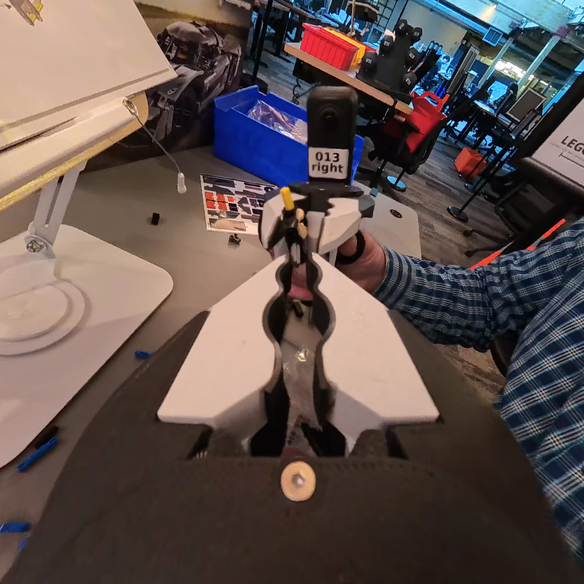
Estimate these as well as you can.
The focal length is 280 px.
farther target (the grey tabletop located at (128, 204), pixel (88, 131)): grey tabletop located at (128, 204)
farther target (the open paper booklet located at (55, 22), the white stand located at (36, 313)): white stand
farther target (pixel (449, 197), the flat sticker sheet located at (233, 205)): pixel (449, 197)
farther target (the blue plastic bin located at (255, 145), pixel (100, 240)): blue plastic bin located at (255, 145)
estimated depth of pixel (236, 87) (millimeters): 566
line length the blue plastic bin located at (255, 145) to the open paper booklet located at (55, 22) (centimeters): 36.5
